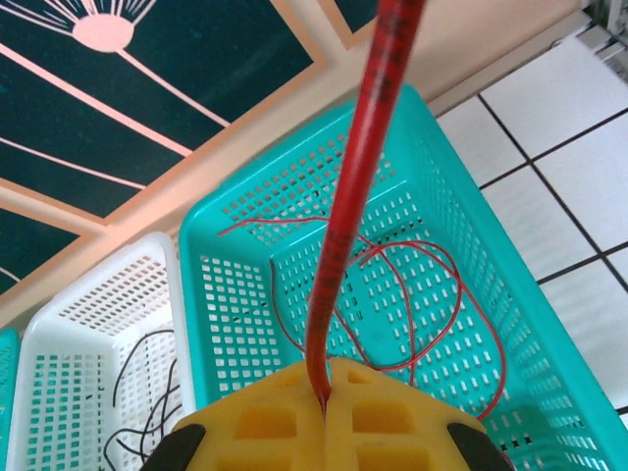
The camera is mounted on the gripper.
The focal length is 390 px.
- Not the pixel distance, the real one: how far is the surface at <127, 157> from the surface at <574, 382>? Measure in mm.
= 416
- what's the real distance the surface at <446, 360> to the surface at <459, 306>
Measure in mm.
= 46
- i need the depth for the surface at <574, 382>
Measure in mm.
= 197
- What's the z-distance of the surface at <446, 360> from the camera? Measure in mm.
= 322
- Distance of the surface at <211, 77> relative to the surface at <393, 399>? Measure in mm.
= 348
